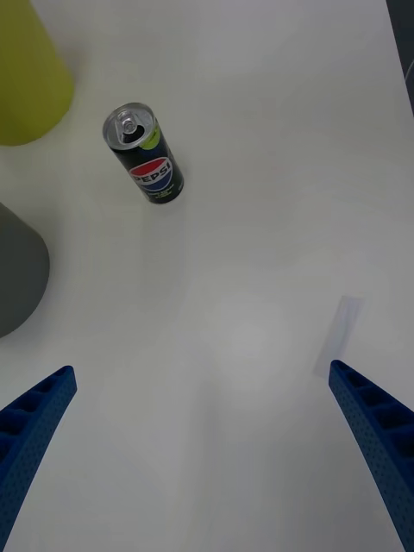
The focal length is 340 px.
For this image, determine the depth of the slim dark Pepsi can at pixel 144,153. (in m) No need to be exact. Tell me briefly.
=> Looks like 0.32 meters.
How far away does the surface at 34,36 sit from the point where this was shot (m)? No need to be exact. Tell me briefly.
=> Its depth is about 0.40 meters.
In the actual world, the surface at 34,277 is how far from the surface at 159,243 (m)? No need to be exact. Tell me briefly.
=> Roughly 0.15 meters in a straight line.
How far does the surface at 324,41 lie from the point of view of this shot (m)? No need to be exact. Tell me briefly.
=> Around 0.42 meters.
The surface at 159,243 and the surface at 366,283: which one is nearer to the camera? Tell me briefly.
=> I'd say the surface at 366,283.
